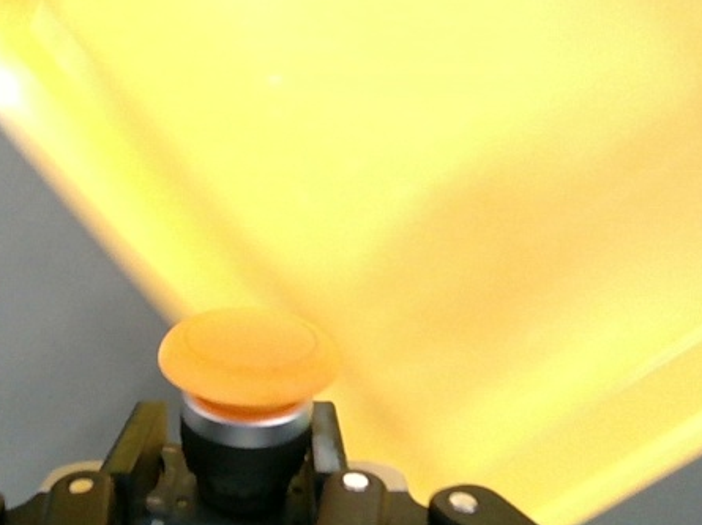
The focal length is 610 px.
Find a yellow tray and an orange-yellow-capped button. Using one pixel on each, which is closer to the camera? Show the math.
Yellow tray: at (417, 100), depth: about 24.2 cm
Orange-yellow-capped button: at (254, 360), depth: about 12.4 cm
Compare the depths: 12.4 < 24.2
Closer: orange-yellow-capped button
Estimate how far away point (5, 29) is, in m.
0.219
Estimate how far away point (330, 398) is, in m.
0.276
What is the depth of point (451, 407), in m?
0.277
